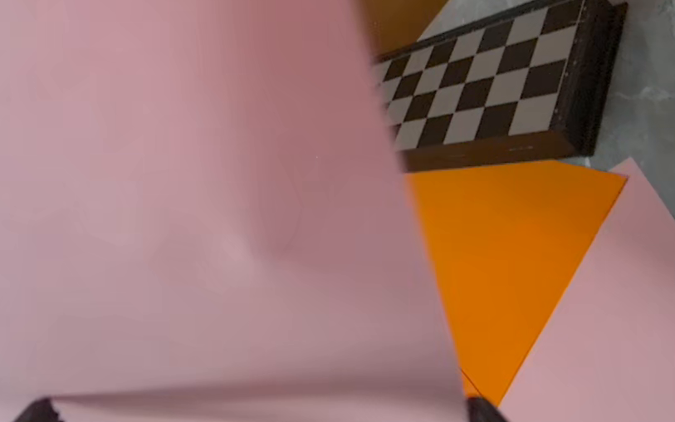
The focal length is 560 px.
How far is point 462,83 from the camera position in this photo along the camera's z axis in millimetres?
588

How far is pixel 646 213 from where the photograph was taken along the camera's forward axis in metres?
0.43

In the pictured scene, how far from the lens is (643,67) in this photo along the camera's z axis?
19.20 inches

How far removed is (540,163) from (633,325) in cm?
15.8

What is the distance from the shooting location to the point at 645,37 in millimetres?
500

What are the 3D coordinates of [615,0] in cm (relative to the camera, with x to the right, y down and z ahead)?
(25.8, -18.9, 54.5)

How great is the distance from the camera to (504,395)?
0.44m

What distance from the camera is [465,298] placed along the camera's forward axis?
1.648 feet

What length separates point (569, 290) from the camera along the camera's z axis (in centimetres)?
44.2

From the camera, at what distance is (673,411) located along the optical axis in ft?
1.19

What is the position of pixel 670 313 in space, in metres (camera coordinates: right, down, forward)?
(0.198, 0.053, 0.388)

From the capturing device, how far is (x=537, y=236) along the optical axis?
0.48 meters

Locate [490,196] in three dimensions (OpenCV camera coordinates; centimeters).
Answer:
(13.4, -1.7, 54.0)
